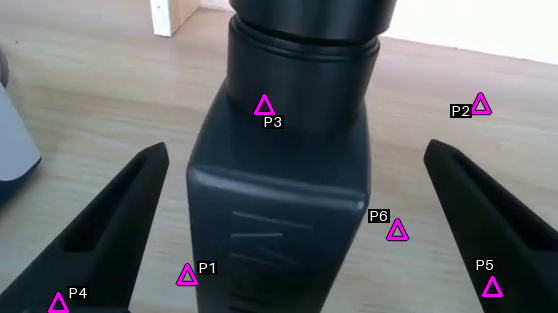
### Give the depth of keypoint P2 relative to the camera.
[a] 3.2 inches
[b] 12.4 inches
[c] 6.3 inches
b

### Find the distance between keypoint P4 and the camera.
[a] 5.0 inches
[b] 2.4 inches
b

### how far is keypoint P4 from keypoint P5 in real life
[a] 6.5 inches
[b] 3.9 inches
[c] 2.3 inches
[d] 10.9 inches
b

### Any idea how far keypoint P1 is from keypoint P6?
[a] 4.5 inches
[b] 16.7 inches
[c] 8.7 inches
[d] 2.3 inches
a

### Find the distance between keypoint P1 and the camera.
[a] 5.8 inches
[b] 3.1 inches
a

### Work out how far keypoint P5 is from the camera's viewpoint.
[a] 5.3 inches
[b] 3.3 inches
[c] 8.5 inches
b

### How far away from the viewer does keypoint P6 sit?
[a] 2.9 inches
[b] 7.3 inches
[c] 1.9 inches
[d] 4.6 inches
b

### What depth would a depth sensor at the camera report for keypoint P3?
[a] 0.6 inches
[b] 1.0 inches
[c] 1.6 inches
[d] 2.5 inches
d

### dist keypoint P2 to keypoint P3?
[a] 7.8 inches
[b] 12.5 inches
b

